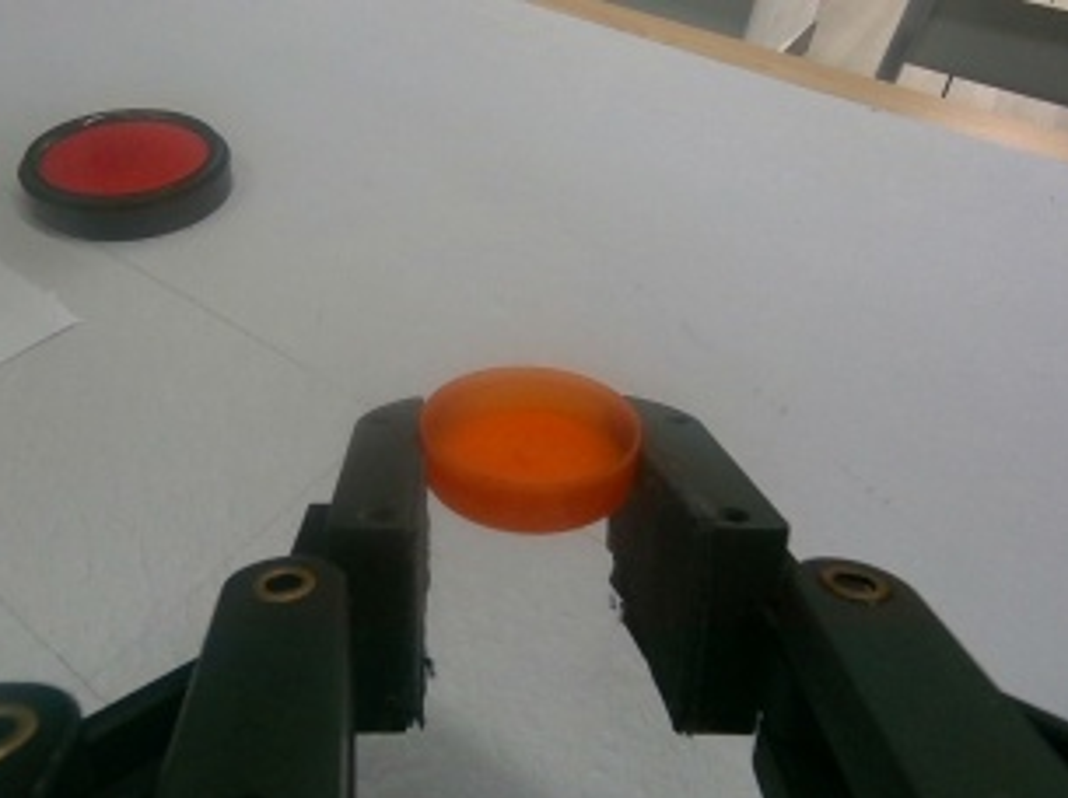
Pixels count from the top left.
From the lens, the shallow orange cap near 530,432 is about 0.10 metres away.
